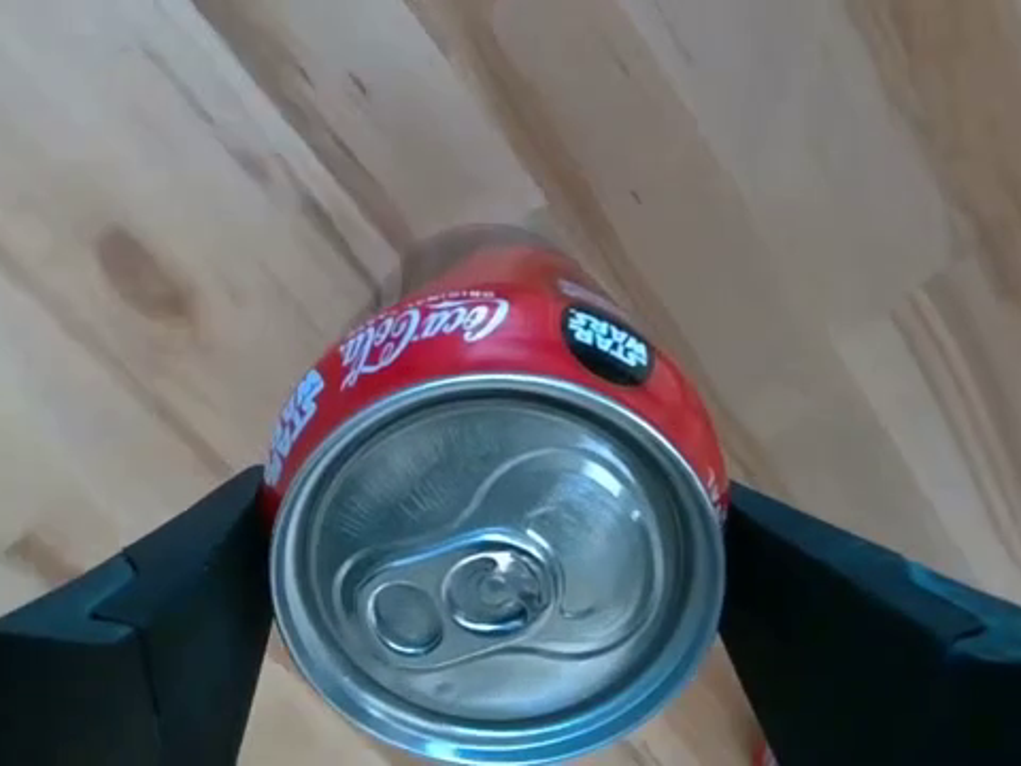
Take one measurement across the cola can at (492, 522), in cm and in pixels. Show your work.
Physical size ~ 6.1 cm
Edges: (326, 356), (669, 699)
Apparent size = sqrt((669 - 326)**2 + (699 - 356)**2) = 485 px
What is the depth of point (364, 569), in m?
0.084
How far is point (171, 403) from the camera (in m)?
0.228
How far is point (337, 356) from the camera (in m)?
0.088
